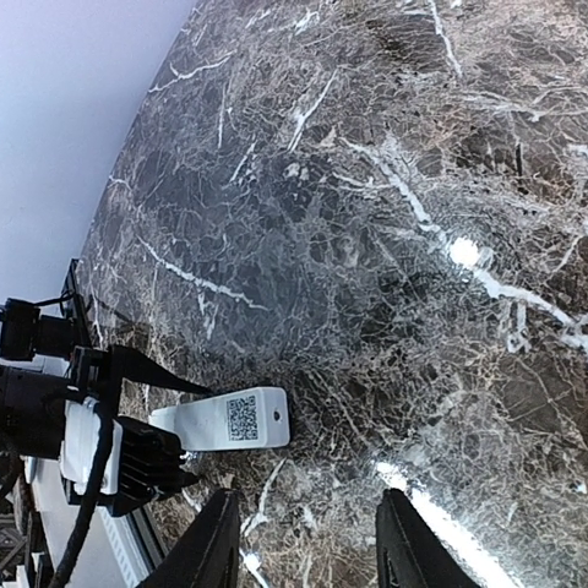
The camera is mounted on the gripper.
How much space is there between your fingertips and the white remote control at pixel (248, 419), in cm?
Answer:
14.8cm
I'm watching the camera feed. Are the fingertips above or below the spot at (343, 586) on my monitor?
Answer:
above
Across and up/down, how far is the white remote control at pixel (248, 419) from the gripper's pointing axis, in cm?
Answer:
left 3.6cm, then down 8.0cm
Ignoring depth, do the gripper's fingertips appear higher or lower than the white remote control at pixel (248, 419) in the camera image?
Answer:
lower
